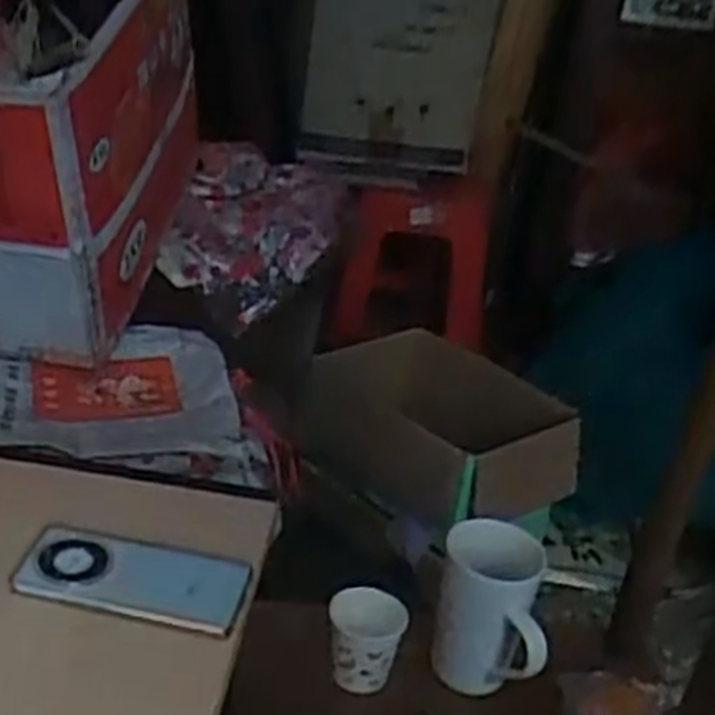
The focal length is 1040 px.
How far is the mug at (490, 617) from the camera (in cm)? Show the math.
Opposite edges: (490, 519), (489, 695)
Actual size across the line of sight ~ 15.9 cm
Apparent size = sqrt((490 - 489)**2 + (695 - 519)**2) = 176 px
Depth = focal length * actual size / apparent size = 1040 * 15.9 / 176 = 94.0 cm
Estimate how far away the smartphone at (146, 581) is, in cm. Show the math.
Opposite edges: (24, 555), (245, 601)
Actual size across the line of sight ~ 16.6 cm
Apparent size = sqrt((245 - 24)**2 + (601 - 555)**2) = 226 px
Depth = focal length * actual size / apparent size = 1040 * 16.6 / 226 = 76.4 cm
